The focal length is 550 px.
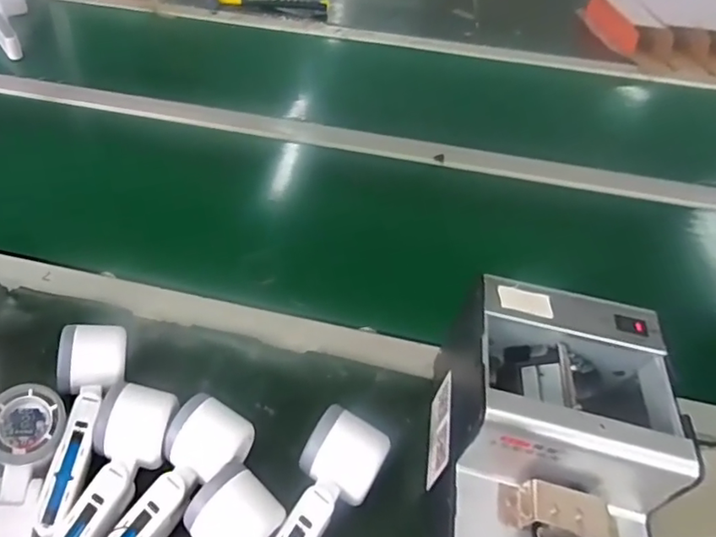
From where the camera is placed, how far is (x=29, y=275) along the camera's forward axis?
1.749ft

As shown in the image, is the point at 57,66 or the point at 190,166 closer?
the point at 57,66

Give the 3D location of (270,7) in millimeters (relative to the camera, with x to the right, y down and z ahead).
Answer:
(-175, -516, 1028)

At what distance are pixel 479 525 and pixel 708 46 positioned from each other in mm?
1039

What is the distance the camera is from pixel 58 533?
0.371 metres

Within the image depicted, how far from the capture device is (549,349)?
451 millimetres

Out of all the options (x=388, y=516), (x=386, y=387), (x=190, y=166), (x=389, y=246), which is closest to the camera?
(x=388, y=516)

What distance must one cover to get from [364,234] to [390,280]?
0.290 ft

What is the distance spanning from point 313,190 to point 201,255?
665mm

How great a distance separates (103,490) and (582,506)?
1.047ft

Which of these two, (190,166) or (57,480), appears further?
(190,166)

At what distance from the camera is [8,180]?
3.794ft

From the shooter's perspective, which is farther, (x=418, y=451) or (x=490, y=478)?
(x=418, y=451)

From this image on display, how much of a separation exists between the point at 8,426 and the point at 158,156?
1109 mm

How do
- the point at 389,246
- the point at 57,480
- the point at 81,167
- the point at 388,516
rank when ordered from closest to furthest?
the point at 57,480, the point at 388,516, the point at 389,246, the point at 81,167

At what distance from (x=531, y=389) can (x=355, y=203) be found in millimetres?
567

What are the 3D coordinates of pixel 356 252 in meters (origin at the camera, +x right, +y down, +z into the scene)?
(-0.011, -0.031, 0.965)

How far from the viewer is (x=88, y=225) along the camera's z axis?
1.342 meters

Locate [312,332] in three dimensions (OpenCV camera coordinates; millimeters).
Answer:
(-51, 62, 568)

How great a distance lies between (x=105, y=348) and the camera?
17.52 inches

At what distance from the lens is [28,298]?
51.3cm

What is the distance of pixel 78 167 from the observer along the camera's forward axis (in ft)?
4.201

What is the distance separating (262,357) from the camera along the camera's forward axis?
0.518m
